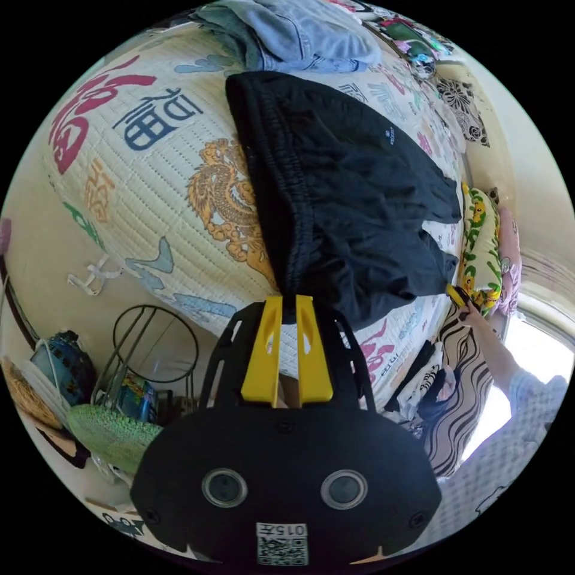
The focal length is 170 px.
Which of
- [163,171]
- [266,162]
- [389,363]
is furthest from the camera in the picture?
[389,363]

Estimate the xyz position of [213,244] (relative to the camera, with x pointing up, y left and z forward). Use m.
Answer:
(0.041, 0.063, 0.129)

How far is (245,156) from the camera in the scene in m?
0.121

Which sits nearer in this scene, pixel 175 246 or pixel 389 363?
pixel 175 246

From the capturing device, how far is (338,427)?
4.4 cm

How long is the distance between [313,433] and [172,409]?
84.9 cm

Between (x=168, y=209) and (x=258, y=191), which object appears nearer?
(x=168, y=209)

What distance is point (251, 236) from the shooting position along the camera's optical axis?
14.3 centimetres

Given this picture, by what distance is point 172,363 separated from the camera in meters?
0.525

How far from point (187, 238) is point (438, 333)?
1125mm

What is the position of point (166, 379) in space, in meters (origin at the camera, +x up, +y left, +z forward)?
(-0.351, 0.503, 0.523)

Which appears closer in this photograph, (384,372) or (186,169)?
(186,169)

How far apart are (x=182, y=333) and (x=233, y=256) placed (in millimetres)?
539

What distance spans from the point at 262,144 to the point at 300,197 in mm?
63

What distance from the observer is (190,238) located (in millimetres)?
119

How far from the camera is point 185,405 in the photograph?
0.552 m

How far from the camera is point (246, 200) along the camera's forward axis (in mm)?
133

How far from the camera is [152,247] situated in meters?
0.111

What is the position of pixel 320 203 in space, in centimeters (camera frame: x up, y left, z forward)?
(8.7, -3.0, 14.8)

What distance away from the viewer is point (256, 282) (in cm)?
15.7

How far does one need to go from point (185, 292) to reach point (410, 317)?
1.461 feet

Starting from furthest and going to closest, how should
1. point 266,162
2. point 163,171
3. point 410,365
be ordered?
1. point 410,365
2. point 266,162
3. point 163,171

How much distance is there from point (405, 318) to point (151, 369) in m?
0.861
